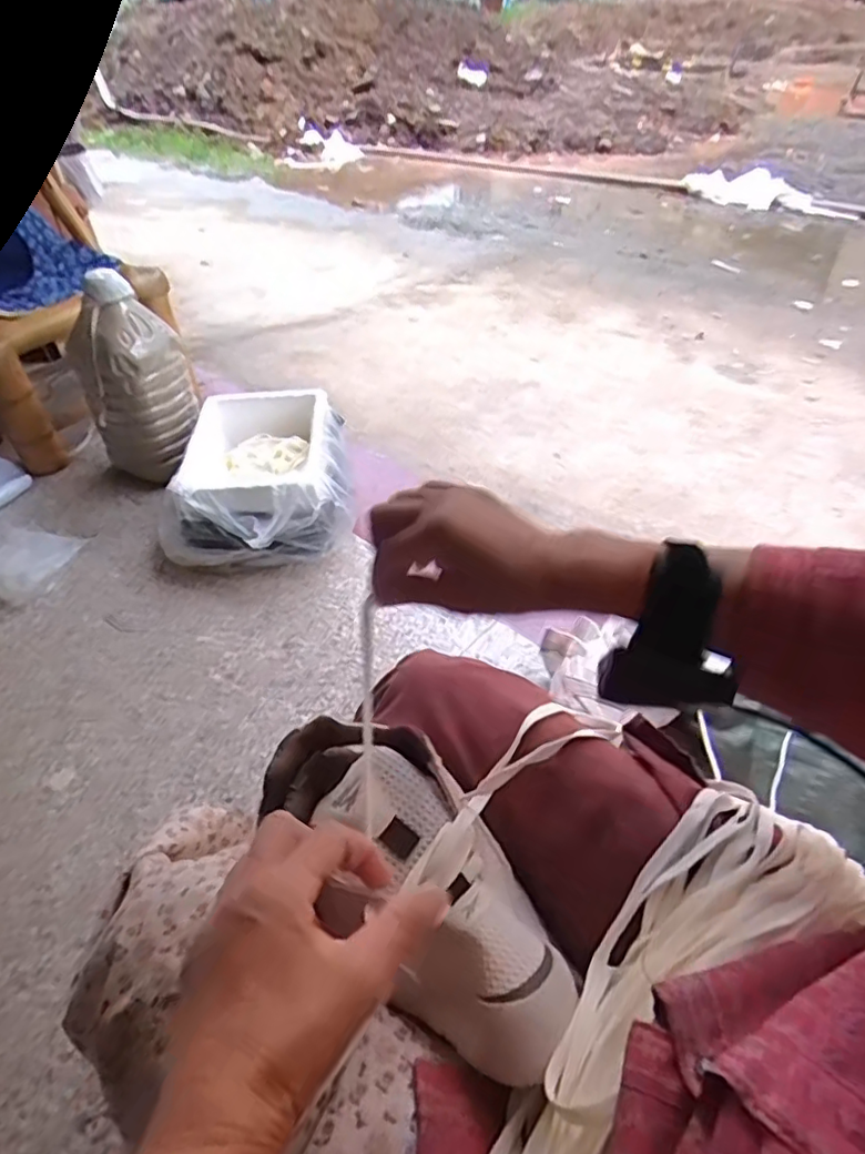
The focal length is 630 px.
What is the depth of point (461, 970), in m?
0.33
